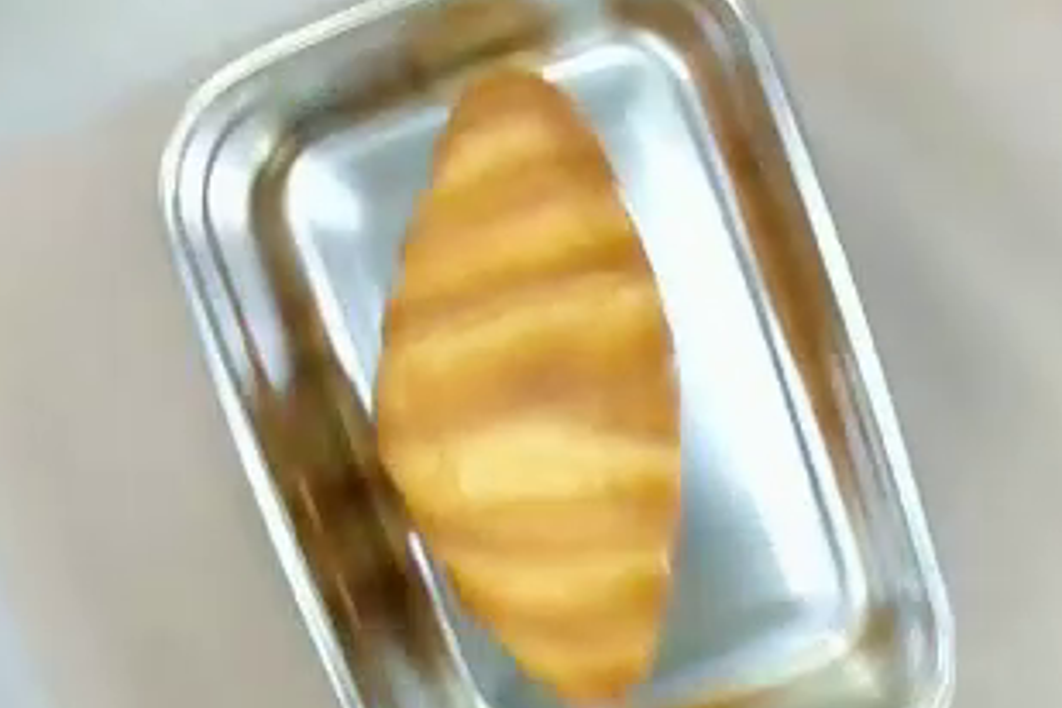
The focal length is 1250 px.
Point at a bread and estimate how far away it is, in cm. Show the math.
Position in the image: (527, 362)
Opposite edges: (527, 73), (527, 671)
Apparent size = 671 - 73 = 598 px
True size ≈ 13.2 cm
Depth = focal length · true size / apparent size = 1250 · 13.2 / 598 = 27.6 cm
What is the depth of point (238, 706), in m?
0.326
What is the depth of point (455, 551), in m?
0.270
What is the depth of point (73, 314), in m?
0.312
